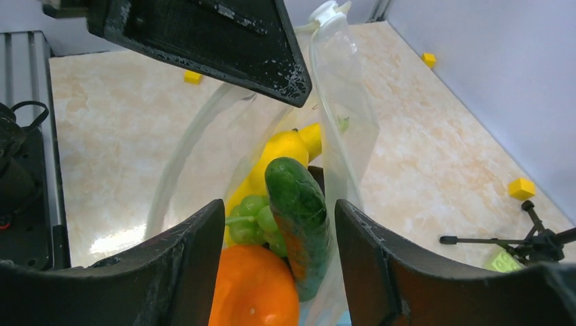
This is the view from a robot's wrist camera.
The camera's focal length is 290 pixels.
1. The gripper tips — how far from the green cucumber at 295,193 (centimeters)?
1.4 centimeters in a straight line.
